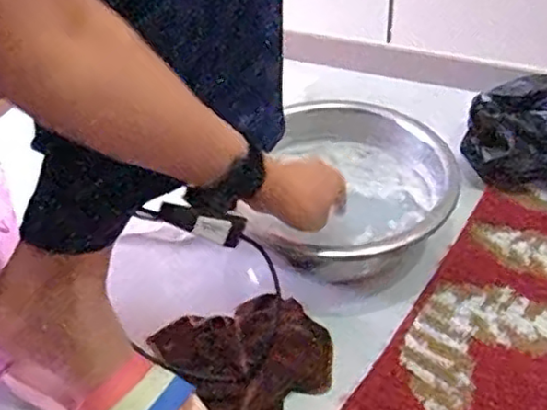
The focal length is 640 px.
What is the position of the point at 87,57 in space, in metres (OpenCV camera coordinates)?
(-0.112, -0.090, 0.395)

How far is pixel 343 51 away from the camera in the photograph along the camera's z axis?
43.34 inches

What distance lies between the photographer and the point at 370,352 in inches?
26.48

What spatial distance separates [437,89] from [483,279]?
405 millimetres

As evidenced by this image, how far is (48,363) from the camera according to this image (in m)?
0.589

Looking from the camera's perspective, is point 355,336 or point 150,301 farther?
point 150,301

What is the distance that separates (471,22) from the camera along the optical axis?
4.457 ft

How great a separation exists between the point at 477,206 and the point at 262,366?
0.378 metres

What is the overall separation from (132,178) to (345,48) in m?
0.630

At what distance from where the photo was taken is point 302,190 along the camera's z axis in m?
0.604

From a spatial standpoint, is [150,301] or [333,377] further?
[150,301]

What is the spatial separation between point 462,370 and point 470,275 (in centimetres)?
13.2

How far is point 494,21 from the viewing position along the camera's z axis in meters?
1.324

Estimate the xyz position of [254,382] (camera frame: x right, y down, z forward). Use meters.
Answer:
(-0.016, 0.171, 0.640)

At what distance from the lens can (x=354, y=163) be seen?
840mm

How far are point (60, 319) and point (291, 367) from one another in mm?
233

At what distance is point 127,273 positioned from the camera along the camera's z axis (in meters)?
0.804

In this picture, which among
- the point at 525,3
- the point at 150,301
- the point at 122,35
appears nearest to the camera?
the point at 122,35

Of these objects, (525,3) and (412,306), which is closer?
(412,306)

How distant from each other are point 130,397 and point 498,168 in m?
0.564

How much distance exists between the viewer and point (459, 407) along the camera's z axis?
2.016ft

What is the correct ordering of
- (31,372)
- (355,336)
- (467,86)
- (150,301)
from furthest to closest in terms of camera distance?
1. (467,86)
2. (150,301)
3. (355,336)
4. (31,372)

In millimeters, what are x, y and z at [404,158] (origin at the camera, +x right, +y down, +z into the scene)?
(174, -61, 826)
